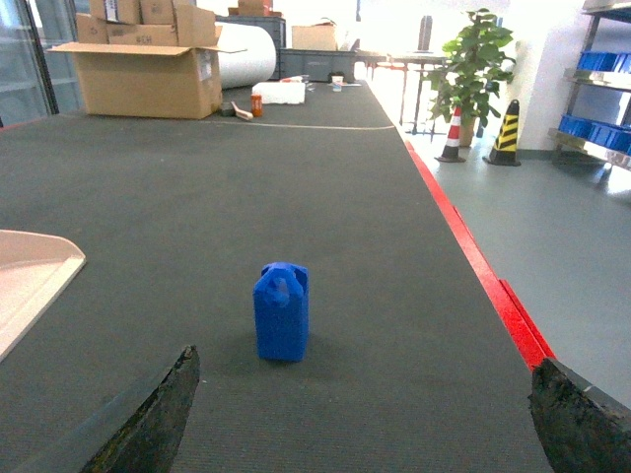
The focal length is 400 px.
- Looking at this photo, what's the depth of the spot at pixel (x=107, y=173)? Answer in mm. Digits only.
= 884
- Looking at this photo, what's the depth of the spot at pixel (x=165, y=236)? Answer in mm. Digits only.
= 622
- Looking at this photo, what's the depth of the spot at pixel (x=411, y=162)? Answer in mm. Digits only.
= 1035
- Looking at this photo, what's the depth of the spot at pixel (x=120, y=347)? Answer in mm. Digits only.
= 396
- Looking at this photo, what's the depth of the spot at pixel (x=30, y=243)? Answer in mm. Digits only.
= 517
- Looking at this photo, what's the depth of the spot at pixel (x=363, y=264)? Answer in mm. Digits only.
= 561
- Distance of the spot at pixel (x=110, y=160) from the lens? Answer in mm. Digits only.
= 978
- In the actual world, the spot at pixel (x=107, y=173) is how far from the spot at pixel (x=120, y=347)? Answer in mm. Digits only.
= 620
